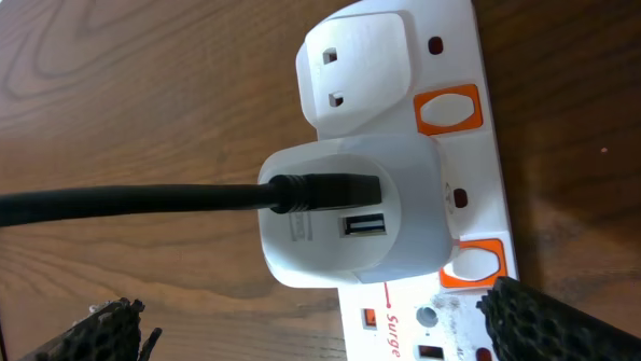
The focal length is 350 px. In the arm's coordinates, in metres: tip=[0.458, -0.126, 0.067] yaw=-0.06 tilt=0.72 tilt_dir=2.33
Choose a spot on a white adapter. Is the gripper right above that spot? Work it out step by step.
White adapter: pixel (346, 231)
Going straight down, the gripper lands at: (372, 283)
Error right in the picture ≈ 0.005 m (as if seen from straight overhead; perspective puts the point's pixel left of the landing spot)
Error up in the picture ≈ 0.023 m
Picture right, in the arm's axes = (cos(yaw), sin(yaw)) = (cos(-0.06), sin(-0.06)) = (0.998, -0.060)
Picture up, in the arm's axes = (-sin(yaw), cos(yaw)) = (0.060, 0.998)
Move = error right × picture right + error up × picture up = 0.005 × (0.998, -0.060) + 0.023 × (0.060, 0.998) = (0.006, 0.023) m
Target = tip + move = (0.458, -0.126) + (0.006, 0.023) = (0.464, -0.103) m
Length of the move = √(0.006² + 0.023²) = 0.024 m
Lined up (within 0.02 m)? 0.024 ≥ 0.02, so no
